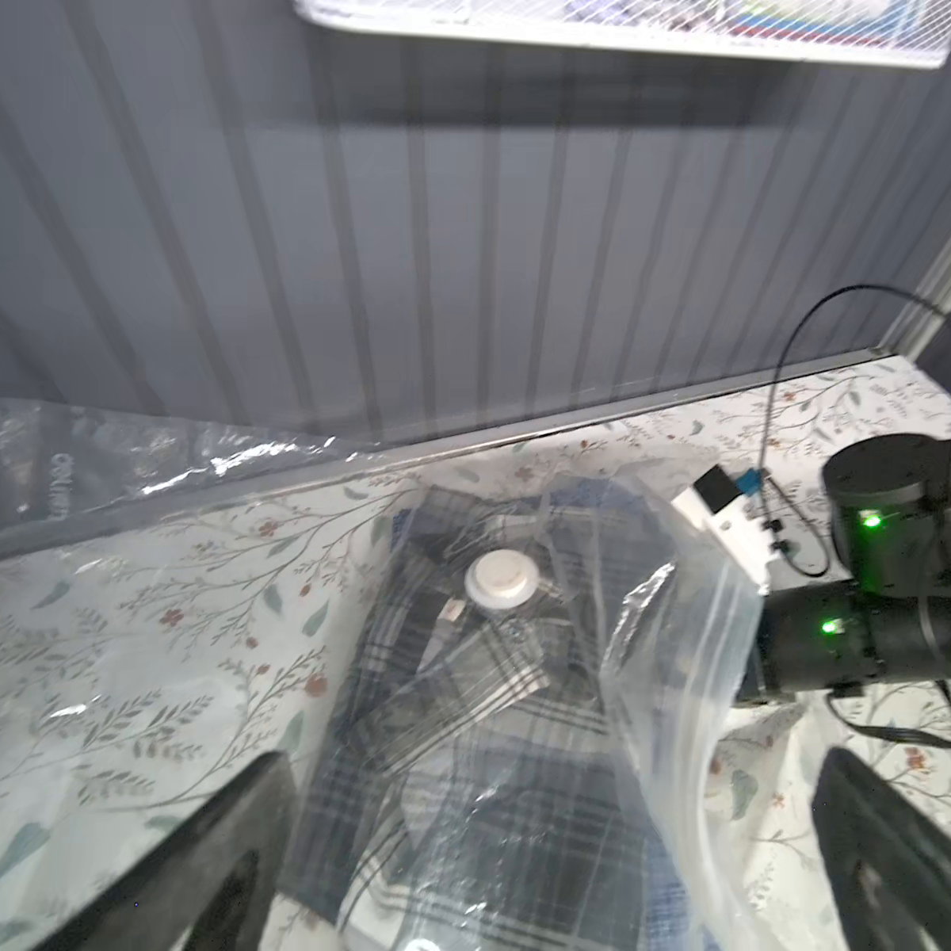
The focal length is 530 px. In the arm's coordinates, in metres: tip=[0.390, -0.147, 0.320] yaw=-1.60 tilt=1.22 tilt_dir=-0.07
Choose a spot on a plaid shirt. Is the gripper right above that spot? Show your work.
Plaid shirt: pixel (512, 873)
Spot straight below the gripper: (498, 925)
Error right in the image ≈ 0.006 m
Error up in the image ≈ 0.022 m
Image right, in the arm's axes = (cos(yaw), sin(yaw)) = (cos(-1.60), sin(-1.60)) = (-0.029, -1.000)
Image up, in the arm's axes = (-sin(yaw), cos(yaw)) = (1.000, -0.029)
Move = error right * image right + error up * image up = 0.006 * (-0.029, -1.000) + 0.022 * (1.000, -0.029) = (0.022, -0.007) m
Target = tip + move = (0.390, -0.147) + (0.022, -0.007) = (0.412, -0.154) m
Length of the move = sqrt(0.022^2 + (-0.007)^2) = 0.023 m
Lined up (within 0.02 m)? 0.023 >= 0.02, so no
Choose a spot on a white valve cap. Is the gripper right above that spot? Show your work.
White valve cap: pixel (501, 576)
Spot straight below the gripper: (498, 925)
Error right in the image ≈ -0.012 m
Error up in the image ≈ 0.185 m
Image right, in the arm's axes = (cos(yaw), sin(yaw)) = (cos(-1.60), sin(-1.60)) = (-0.029, -1.000)
Image up, in the arm's axes = (-sin(yaw), cos(yaw)) = (1.000, -0.029)
Move = error right * image right + error up * image up = -0.012 * (-0.029, -1.000) + 0.185 * (1.000, -0.029) = (0.185, 0.007) m
Target = tip + move = (0.390, -0.147) + (0.185, 0.007) = (0.575, -0.140) m
Length of the move = sqrt(0.185^2 + 0.007^2) = 0.185 m
Lined up (within 0.02 m)? 0.185 >= 0.02, so no
